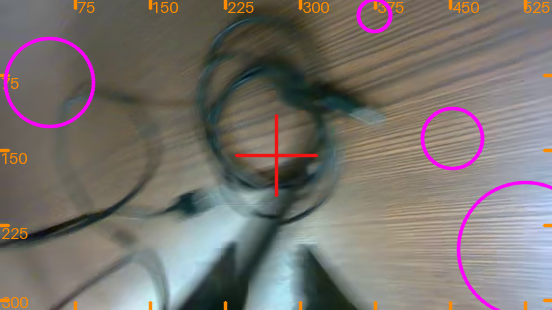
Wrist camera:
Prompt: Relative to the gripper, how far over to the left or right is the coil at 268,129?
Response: It comes to 4 mm left.

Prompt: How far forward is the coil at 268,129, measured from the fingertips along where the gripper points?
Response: Roughly 111 mm.

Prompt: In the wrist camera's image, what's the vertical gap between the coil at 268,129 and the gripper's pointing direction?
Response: The coil at 268,129 is 7 mm up.

